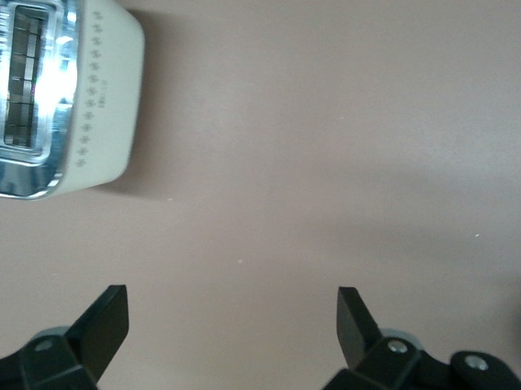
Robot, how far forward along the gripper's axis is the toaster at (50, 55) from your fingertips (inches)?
7.8 in
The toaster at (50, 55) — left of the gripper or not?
Yes
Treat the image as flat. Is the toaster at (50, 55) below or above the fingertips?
Above
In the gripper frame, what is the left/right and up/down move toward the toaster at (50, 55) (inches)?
7.5 in to the left / 6.4 in up
